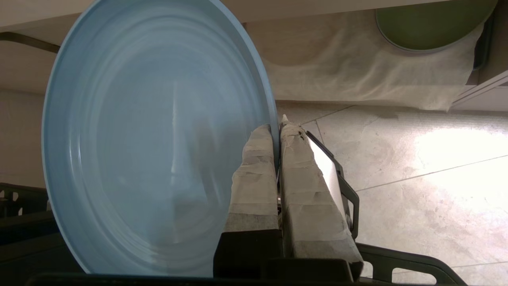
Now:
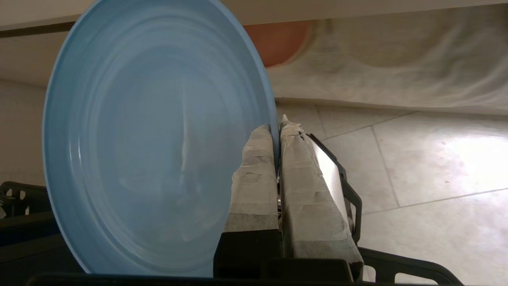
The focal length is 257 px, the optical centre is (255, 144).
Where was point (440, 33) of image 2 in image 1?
[331, 36]
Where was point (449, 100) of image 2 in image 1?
[351, 94]
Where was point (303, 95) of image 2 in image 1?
hidden
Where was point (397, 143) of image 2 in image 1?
[337, 135]
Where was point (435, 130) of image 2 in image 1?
[369, 122]
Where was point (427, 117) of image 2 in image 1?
[362, 110]
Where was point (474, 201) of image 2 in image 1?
[403, 186]
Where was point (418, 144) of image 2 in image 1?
[355, 136]
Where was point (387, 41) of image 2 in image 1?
[290, 43]
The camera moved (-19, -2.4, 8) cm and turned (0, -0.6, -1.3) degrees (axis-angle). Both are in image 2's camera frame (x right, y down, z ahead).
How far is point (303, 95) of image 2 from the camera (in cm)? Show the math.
In image 1: hidden, so can't triangulate
Estimated depth ~ 74.5 cm
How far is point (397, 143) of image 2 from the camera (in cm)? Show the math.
In image 1: (337, 135)
Lens distortion: small
Without the rotation = (337, 135) rotated by (0, 0.6, 1.3) degrees = (340, 137)
Shift in x = 340 - 397 = -57 px
Pixels from centre = 340 - 255 = 85 px
Depth = (focal length * move right - pixels from centre * move ahead) / shift = (257 * (-19) - 85 * 8) / (-57) = (-4883 - 680) / (-57) = -5563 / (-57) = 97.6 cm
